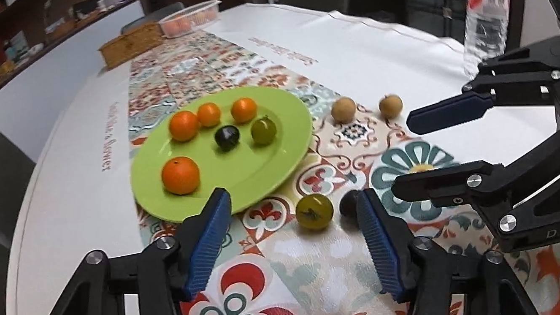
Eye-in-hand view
Quick one: the wicker box @ <143, 38> or the green plate, which is farther out from the camera? wicker box
Please work out how wide the green tomato @ <265, 130> is. Measure in metres. Leave out the unit. 0.027
The green tomato @ <265, 130> or the white basket, farther from camera? white basket
